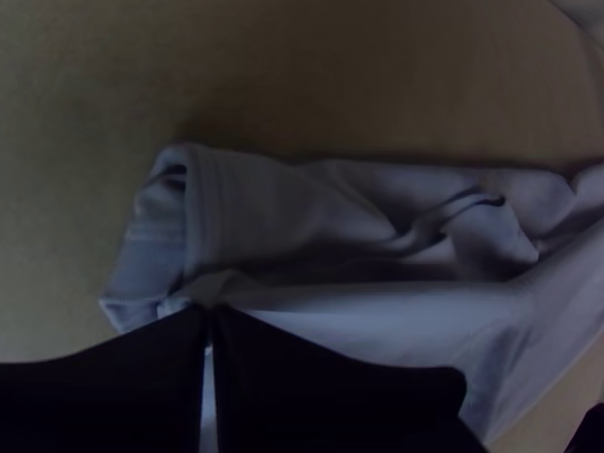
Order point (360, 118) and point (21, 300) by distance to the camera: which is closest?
Point (21, 300) sits closer.
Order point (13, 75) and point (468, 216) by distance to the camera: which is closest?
Point (13, 75) sits closer.
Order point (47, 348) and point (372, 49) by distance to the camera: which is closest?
Point (47, 348) sits closer.
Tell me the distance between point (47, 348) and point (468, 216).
Just about 20.2 cm.
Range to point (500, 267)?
Estimated at 19.0 cm.
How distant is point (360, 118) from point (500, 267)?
About 11.7 cm, straight-line.
